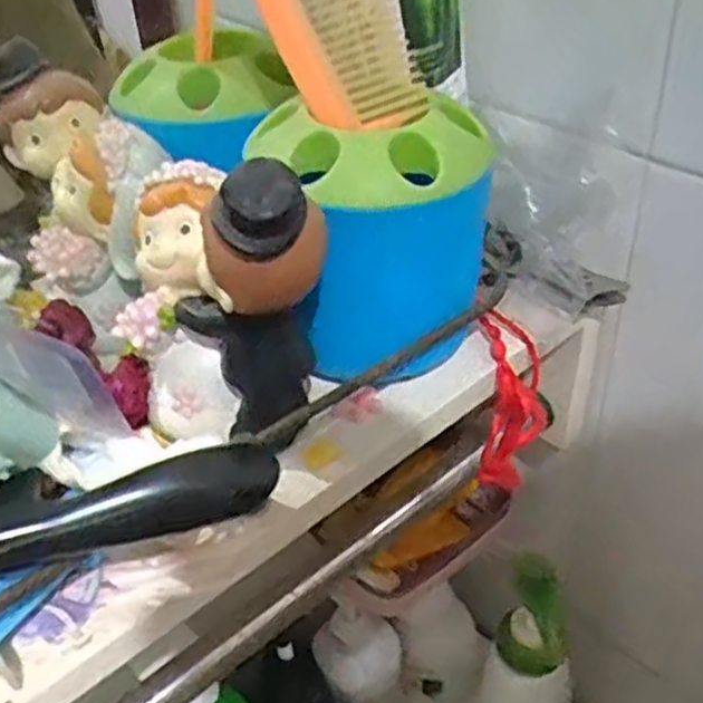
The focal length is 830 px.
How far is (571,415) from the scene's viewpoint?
0.444m

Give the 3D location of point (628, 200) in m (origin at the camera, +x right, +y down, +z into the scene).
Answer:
(0.122, -0.067, 0.365)

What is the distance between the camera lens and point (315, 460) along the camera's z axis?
316 mm

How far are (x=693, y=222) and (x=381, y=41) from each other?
15.2 centimetres

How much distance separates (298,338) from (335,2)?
149 mm

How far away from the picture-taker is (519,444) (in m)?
0.369

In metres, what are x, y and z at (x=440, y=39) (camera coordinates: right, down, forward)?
(0.038, -0.133, 0.352)

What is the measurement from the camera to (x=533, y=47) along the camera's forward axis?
46.7cm

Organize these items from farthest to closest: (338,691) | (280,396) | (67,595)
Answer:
1. (338,691)
2. (280,396)
3. (67,595)

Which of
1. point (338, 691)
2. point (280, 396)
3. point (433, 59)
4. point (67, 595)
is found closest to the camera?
point (67, 595)

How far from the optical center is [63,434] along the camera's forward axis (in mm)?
279

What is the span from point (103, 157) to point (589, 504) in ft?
1.217

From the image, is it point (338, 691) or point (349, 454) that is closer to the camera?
point (349, 454)

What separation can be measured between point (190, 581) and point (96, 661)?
3.7cm

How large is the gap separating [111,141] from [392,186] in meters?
0.116

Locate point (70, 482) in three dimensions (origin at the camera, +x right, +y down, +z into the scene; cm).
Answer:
(-9.5, 4.4, 28.0)

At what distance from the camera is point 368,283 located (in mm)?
309

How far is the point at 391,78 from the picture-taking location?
352mm

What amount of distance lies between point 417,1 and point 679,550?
37.0 centimetres

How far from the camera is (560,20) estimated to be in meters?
0.432

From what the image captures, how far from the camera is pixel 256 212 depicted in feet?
0.782

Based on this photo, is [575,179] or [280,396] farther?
[575,179]

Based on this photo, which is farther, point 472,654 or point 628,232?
point 472,654
